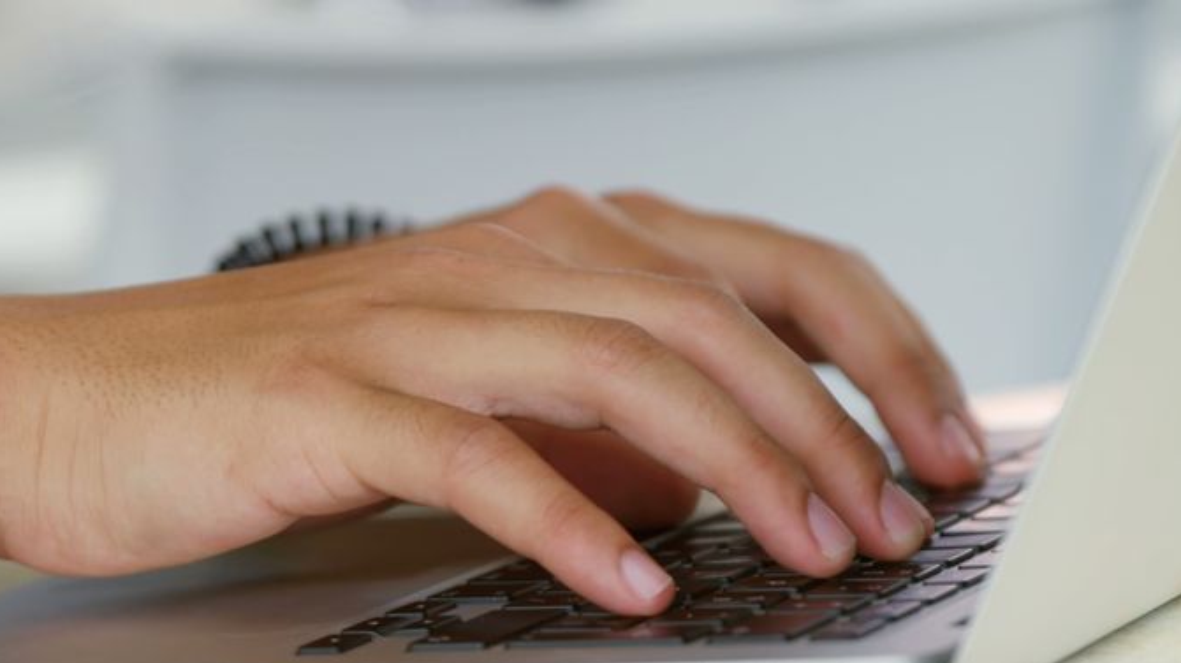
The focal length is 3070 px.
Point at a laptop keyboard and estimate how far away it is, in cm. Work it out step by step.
Position in the image: (718, 586)
Opposite edges: (301, 653), (998, 540)
Apparent size = √((998 - 301)² + (653 - 540)²) = 706 px
Physical size ≈ 13.7 cm
Distance = focal length · physical size / apparent size = 3070 · 13.7 / 706 = 59.6 cm
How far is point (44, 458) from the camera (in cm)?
68.8
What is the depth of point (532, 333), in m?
0.663
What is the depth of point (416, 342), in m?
0.678
